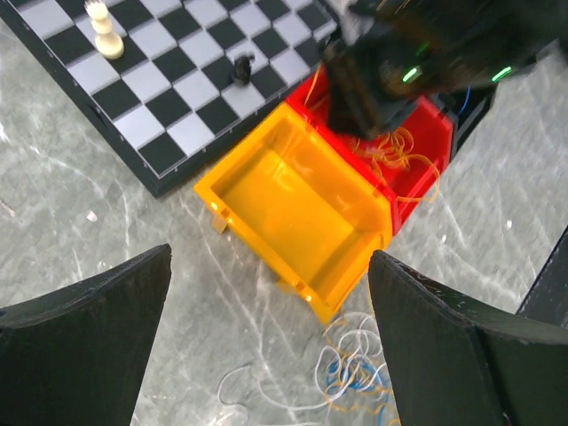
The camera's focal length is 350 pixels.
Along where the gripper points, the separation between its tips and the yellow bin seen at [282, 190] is 18.7cm.
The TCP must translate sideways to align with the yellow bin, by 0.3cm right.
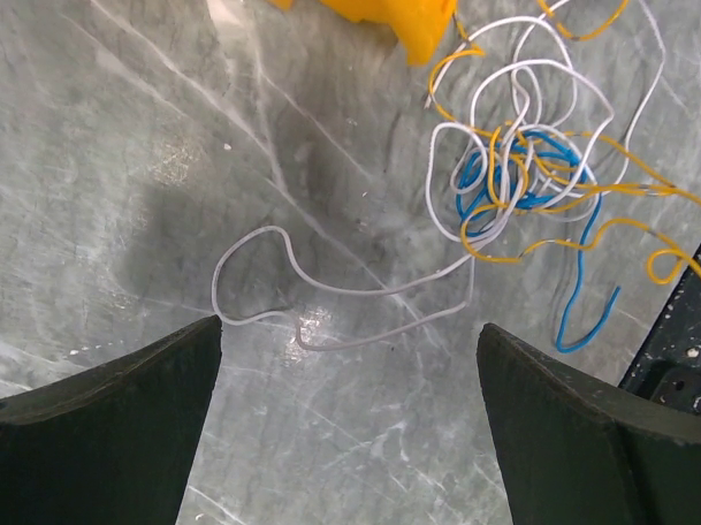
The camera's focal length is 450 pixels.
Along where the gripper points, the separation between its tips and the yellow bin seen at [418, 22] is 6.5cm.
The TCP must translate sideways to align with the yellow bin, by 2.1cm right.
